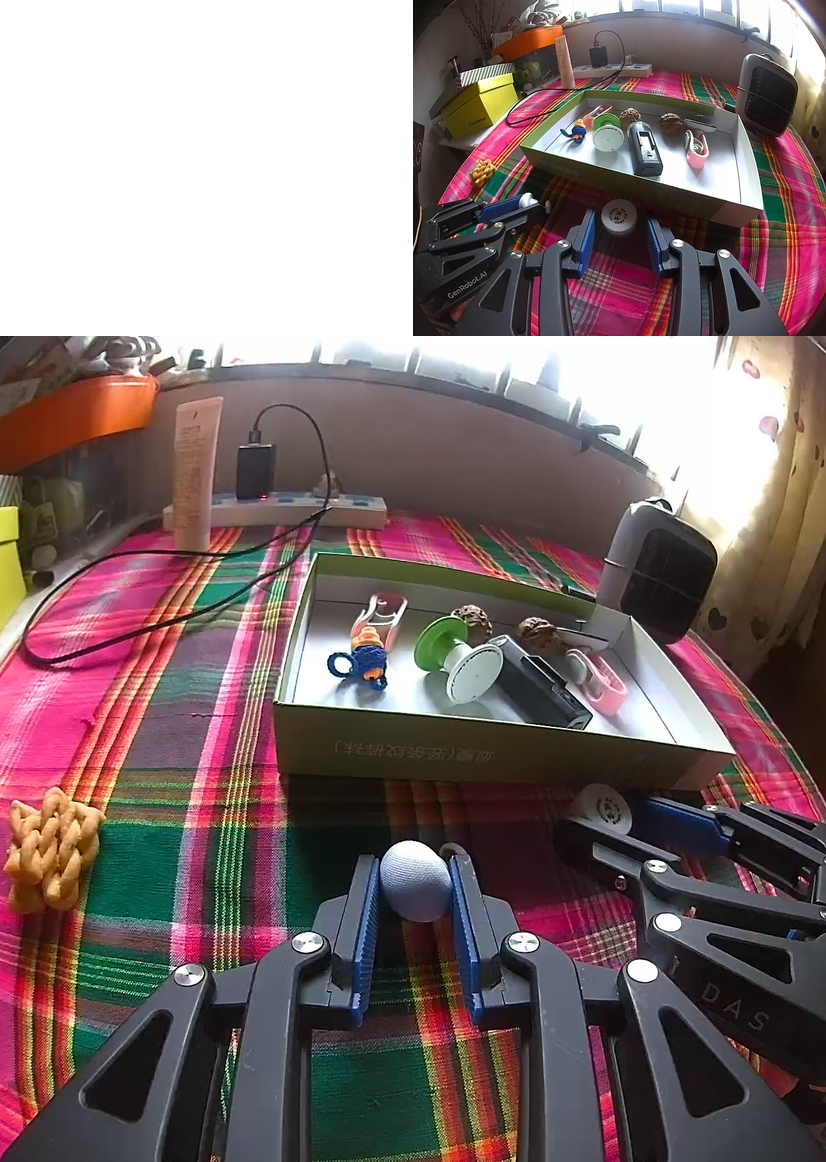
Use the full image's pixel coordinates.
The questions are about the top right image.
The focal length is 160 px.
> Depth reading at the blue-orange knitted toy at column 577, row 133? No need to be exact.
19 cm
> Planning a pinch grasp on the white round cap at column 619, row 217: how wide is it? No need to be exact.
3 cm
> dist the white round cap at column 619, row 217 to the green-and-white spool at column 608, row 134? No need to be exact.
9 cm
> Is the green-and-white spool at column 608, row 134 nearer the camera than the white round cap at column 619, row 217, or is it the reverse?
the white round cap
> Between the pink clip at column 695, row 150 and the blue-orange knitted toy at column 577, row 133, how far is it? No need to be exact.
14 cm
